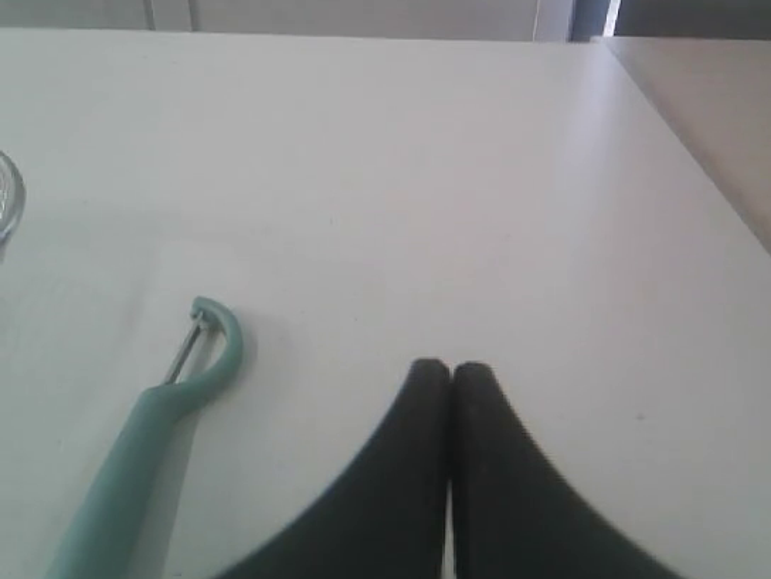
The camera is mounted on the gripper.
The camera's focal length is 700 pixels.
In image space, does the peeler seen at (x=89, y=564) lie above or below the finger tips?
below
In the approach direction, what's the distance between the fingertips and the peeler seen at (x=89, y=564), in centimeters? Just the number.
8.2
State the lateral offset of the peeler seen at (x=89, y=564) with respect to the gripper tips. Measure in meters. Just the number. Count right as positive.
-0.120
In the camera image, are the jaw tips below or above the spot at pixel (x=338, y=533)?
above
